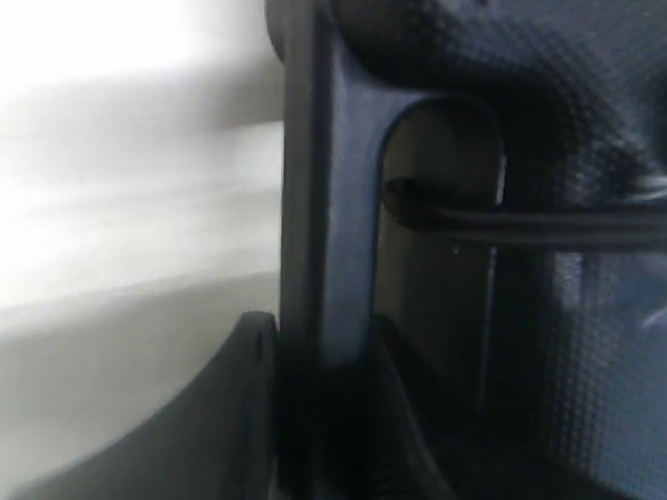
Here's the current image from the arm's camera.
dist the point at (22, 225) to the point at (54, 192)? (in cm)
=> 1.1
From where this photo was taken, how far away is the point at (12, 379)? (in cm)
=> 15.2
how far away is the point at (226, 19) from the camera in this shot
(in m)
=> 0.153
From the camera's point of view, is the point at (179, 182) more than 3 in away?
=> Yes
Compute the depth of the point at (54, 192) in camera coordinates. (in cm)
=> 14.7
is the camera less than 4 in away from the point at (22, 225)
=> No
